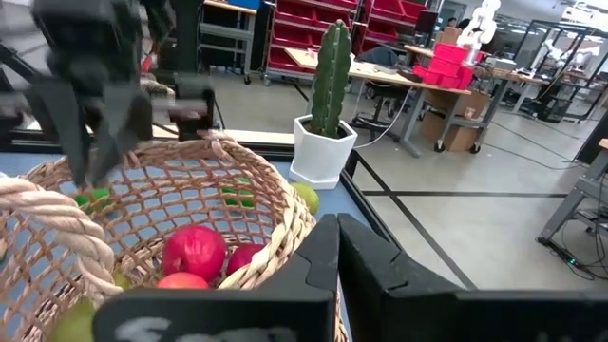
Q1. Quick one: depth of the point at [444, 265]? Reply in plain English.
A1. The point at [444, 265] sits about 1.84 metres away.

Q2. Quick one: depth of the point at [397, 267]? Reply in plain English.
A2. The point at [397, 267] sits about 0.07 metres away.

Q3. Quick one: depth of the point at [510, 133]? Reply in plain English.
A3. The point at [510, 133] sits about 4.71 metres away.

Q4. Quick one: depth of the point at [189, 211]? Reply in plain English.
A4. The point at [189, 211] sits about 0.41 metres away.

